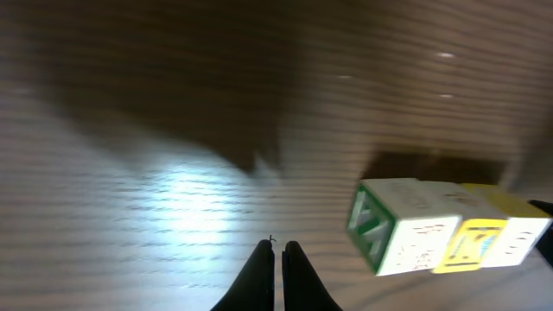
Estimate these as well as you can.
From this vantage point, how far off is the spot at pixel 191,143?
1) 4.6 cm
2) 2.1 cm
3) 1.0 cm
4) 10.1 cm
4
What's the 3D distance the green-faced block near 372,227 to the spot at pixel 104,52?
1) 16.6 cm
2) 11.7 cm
2
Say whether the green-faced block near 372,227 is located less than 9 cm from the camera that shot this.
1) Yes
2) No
2
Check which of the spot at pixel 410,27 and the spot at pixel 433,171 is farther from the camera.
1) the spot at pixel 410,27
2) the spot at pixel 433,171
2
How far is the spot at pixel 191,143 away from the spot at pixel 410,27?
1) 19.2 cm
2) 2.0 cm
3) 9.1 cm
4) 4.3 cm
3
